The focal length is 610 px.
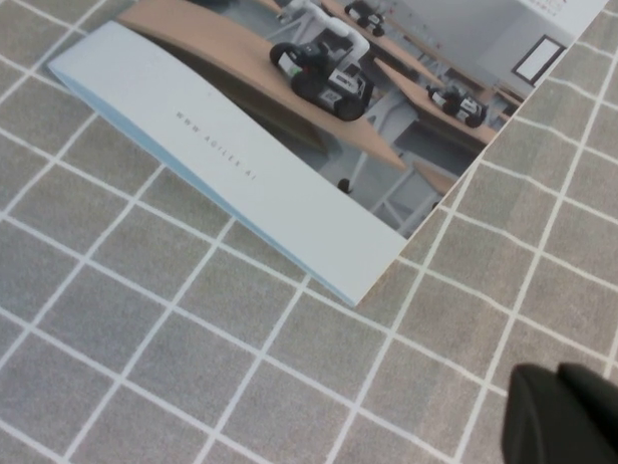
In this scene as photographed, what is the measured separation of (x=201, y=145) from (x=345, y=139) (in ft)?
0.252

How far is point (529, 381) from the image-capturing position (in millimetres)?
106

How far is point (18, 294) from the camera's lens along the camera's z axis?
0.279 m

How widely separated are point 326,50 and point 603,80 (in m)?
0.169

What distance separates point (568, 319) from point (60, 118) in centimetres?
27.7

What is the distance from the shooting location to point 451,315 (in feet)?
0.961

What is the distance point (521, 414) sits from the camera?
4.21 inches

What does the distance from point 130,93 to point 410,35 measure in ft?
0.543

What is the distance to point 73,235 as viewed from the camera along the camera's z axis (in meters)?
0.294

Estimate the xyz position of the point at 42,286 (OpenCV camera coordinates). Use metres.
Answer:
(-0.122, 0.025, 0.281)

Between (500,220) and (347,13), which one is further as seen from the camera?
(347,13)

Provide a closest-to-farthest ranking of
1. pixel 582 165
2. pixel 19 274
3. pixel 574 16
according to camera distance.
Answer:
pixel 19 274 → pixel 582 165 → pixel 574 16

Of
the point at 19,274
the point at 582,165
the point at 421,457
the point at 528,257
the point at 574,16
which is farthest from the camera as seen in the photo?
the point at 574,16

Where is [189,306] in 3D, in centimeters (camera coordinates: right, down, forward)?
(-5.6, 3.5, 28.3)

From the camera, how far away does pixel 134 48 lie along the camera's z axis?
33.8 centimetres

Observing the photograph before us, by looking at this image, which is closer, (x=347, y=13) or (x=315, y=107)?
(x=315, y=107)

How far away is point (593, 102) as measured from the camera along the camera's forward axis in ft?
1.189

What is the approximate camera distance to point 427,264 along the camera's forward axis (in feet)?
1.000

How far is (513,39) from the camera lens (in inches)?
14.85

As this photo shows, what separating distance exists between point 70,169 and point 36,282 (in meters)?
0.062

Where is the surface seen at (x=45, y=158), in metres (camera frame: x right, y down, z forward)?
(-0.133, -0.037, 0.312)

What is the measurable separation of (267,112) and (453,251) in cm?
12.3
